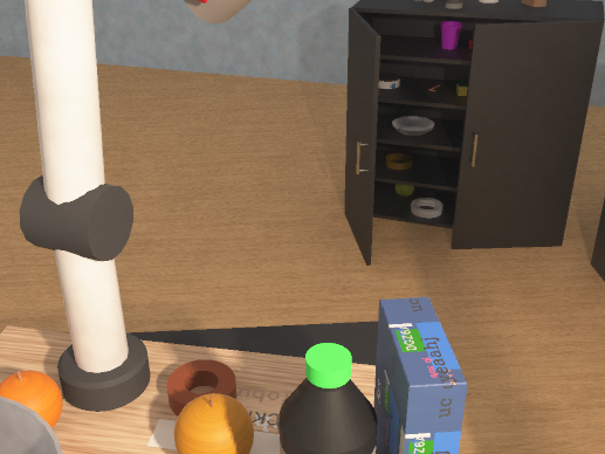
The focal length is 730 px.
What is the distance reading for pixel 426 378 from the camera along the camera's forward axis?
450 millimetres

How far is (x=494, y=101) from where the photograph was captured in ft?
7.136

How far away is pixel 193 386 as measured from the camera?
69.8cm

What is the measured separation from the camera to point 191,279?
227.5 centimetres

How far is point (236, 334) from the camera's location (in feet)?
2.543

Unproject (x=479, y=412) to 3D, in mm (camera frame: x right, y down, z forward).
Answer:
(419, 442, 1767)

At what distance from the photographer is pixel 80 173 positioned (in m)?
0.576

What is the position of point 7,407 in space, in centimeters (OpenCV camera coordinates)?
(-21.5, 13.2, 52.0)

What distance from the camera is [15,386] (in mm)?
618

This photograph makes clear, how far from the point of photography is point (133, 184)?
9.445 ft

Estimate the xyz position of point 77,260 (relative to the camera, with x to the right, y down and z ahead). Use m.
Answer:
(-0.190, 0.028, 0.606)

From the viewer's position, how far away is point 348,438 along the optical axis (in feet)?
1.557
